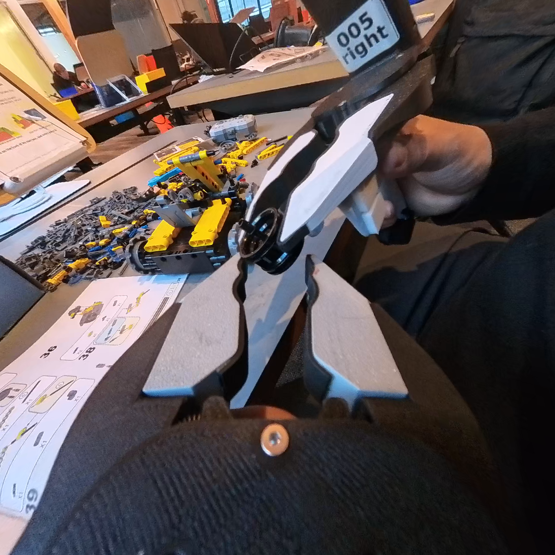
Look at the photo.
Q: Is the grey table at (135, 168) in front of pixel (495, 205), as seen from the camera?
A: nope
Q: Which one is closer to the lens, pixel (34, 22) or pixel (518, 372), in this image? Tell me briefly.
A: Between pixel (34, 22) and pixel (518, 372), the one more in the foreground is pixel (518, 372).
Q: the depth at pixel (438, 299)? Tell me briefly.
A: Relative to the camera, pixel (438, 299) sits at a depth of 257 millimeters.
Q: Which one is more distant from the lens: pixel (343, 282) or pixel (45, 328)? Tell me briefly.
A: In this photo, of pixel (343, 282) and pixel (45, 328), the more distant one is pixel (45, 328).
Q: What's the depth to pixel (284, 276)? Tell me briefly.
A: The distance between the lens and pixel (284, 276) is 209 millimeters.
